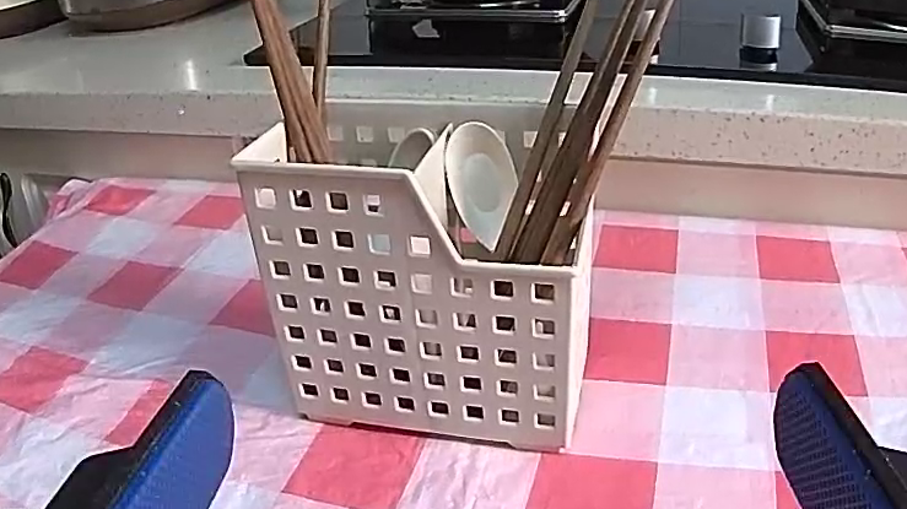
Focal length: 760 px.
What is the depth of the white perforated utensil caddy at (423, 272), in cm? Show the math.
True size: about 14.5 cm
Endpoints: (256, 250), (588, 294)
Apparent size = sqrt((588 - 256)^2 + (294 - 250)^2) = 335 px
Distance from the camera = focal length * true size / apparent size = 760 * 14.5 / 335 = 32.9 cm
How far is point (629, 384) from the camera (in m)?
0.388
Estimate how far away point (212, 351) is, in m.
0.421
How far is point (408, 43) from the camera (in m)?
0.664
